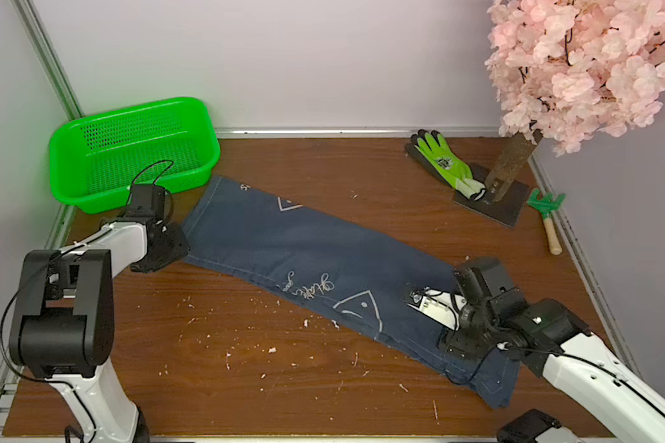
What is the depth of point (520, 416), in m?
0.69
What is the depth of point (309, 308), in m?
0.92
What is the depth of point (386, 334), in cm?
87.0
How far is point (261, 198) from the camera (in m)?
1.09
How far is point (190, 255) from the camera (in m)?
0.99
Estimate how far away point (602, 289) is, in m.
1.00
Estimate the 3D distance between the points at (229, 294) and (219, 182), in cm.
28.2
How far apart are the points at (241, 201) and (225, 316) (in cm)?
27.8
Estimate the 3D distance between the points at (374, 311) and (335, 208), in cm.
25.7
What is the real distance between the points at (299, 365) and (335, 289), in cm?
16.5
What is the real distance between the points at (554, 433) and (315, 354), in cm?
38.9
